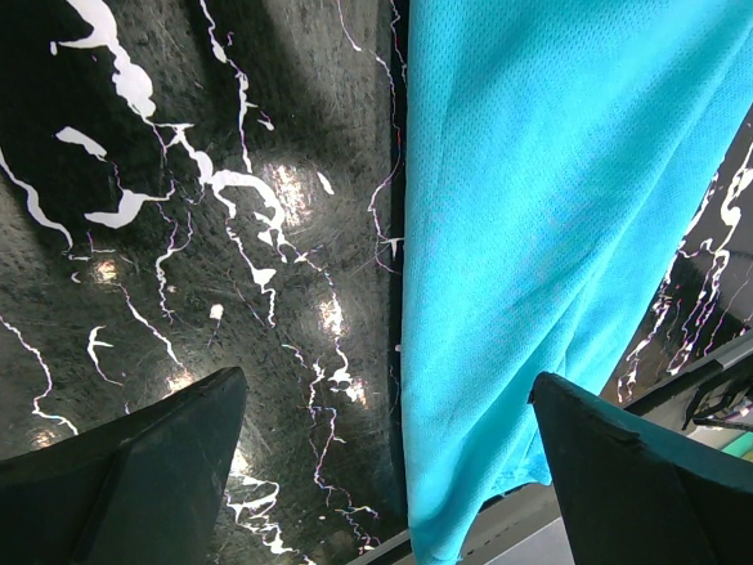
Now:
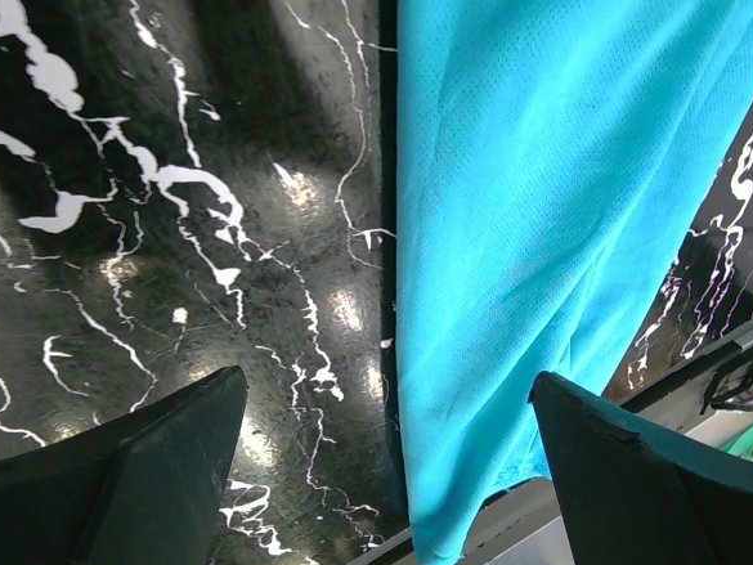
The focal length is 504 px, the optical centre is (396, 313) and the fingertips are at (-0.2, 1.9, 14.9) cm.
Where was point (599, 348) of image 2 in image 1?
[592, 358]
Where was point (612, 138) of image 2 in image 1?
[610, 164]
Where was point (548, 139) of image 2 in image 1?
[549, 166]
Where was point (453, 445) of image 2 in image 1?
[454, 451]
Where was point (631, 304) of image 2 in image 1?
[623, 318]
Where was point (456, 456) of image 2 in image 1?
[456, 461]
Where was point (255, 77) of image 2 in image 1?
[309, 93]
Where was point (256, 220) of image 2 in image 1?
[296, 225]
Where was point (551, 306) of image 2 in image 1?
[549, 320]
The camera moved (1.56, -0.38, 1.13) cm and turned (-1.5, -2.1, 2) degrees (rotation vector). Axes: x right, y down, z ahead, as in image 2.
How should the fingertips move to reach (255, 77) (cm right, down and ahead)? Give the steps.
In image 1: (309, 93)
Lens distortion: small
With the camera's turn undone = (309, 93) rotated by (1.5, 2.1, -2) degrees = (319, 81)
Parallax in x = 319 - 255 = 64 px
Pixels from centre = 319 - 396 = -77 px
Depth = (focal length * move right - pixels from centre * move ahead) / parallax = (504 * 1.56 - (-77) * 1.13) / 64 = (786.24 - (-87.01)) / 64 = 873.25 / 64 = 13.6 cm
Right of the camera = (x - centre x) * depth / focal length = (255 - 396) * 13.6 / 504 = -3.8 cm
Down from the camera = (y - centre y) * depth / focal length = (77 - 313) * 13.6 / 504 = -6.4 cm
Offset = (right, down, depth) - fingertips = (-3.8, -6.4, 13.6) - (-0.2, 1.9, 14.9) = (-3.6, -8.3, -1.3) cm
Between the fingers? no
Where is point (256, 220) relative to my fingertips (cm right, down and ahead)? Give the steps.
In image 1: (296, 225)
Lens distortion: small
With the camera's turn undone = (296, 225) rotated by (1.5, 2.1, -2) degrees = (311, 215)
Parallax in x = 311 - 256 = 55 px
Pixels from centre = 311 - 396 = -85 px
Depth = (focal length * move right - pixels from centre * move ahead) / parallax = (504 * 1.56 - (-85) * 1.13) / 55 = (786.24 - (-96.05)) / 55 = 882.29 / 55 = 16.0 cm
Right of the camera = (x - centre x) * depth / focal length = (256 - 396) * 16.0 / 504 = -4.4 cm
Down from the camera = (y - centre y) * depth / focal length = (220 - 313) * 16.0 / 504 = -3.0 cm
Offset = (right, down, depth) - fingertips = (-4.4, -3.0, 16.0) - (-0.2, 1.9, 14.9) = (-4.2, -4.9, 1.1) cm
Between the fingers? no
